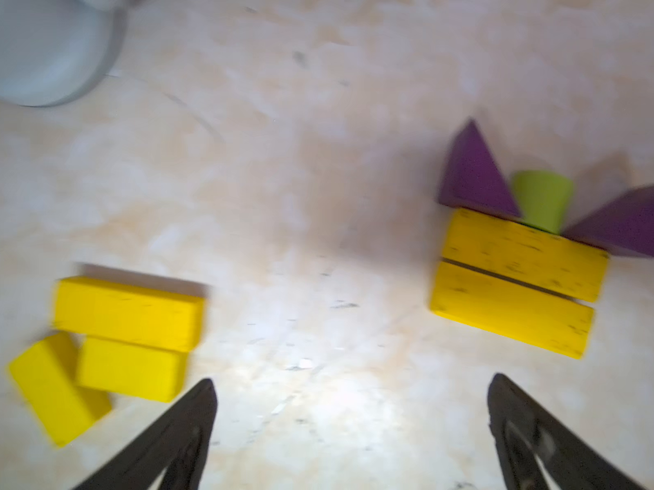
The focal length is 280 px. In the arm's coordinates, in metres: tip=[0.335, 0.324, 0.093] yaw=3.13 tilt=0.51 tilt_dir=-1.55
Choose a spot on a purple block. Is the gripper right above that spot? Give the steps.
Purple block: pixel (473, 188)
Where the gripper would land: (347, 332)
Gap right in the image ≈ 0.068 m
Gap up in the image ≈ 0.082 m
Image right, in the arm's axes = (cos(yaw), sin(yaw)) = (cos(3.13), sin(3.13)) = (-1.000, 0.012)
Image up, in the arm's axes = (-sin(yaw), cos(yaw)) = (-0.012, -1.000)
Move = gap right × image right + gap up × image up = 0.068 × (-1.000, 0.012) + 0.082 × (-0.012, -1.000) = (-0.069, -0.081) m
Target = tip + move = (0.335, 0.324) + (-0.069, -0.081) = (0.266, 0.243) m
Length of the move = √((-0.069)² + (-0.081)²) = 0.106 m
Lined up (within 0.02 m)? 0.106 ≥ 0.02, so no
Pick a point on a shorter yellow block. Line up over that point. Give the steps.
Shorter yellow block: pixel (122, 368)
Where the gripper would land: (347, 332)
Gap right in the image ≈ -0.141 m
Gap up in the image ≈ -0.021 m
Image right, in the arm's axes = (cos(yaw), sin(yaw)) = (cos(3.13), sin(3.13)) = (-1.000, 0.012)
Image up, in the arm's axes = (-sin(yaw), cos(yaw)) = (-0.012, -1.000)
Move = gap right × image right + gap up × image up = -0.141 × (-1.000, 0.012) + (-0.021) × (-0.012, -1.000) = (0.141, 0.019) m
Target = tip + move = (0.335, 0.324) + (0.141, 0.019) = (0.476, 0.343) m
Length of the move = √(0.141² + 0.019²) = 0.142 m
Already lined up (within 0.02 m)? 0.142 ≥ 0.02, so no
